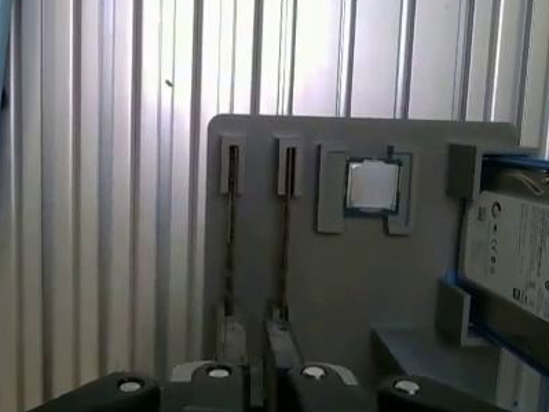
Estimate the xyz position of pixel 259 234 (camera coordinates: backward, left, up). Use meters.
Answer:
(-0.368, 0.011, -0.019)

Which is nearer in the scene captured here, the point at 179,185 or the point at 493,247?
the point at 493,247

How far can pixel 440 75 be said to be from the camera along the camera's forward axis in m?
0.373

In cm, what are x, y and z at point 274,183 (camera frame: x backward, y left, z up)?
(-36.3, 0.1, 1.5)

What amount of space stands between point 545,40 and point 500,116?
58mm

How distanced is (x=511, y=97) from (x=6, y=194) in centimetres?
34.9

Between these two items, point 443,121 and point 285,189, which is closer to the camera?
point 285,189

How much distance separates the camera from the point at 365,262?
380 mm

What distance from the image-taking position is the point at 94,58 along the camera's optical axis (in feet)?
1.132

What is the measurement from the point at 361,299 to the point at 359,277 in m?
0.016

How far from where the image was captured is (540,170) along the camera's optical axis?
0.304 m

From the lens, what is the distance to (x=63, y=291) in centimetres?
36.7

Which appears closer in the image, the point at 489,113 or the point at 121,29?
the point at 121,29

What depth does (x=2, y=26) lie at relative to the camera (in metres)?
0.309

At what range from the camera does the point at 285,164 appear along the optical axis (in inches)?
13.48

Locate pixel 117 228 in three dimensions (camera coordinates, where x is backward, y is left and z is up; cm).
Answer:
(-36.5, 10.8, -1.5)

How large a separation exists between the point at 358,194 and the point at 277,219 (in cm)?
5.5

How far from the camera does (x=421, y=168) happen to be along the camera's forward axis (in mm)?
373

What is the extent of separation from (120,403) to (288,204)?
268 mm

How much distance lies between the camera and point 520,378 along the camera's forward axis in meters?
0.415

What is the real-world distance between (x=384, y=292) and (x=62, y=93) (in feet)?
0.841
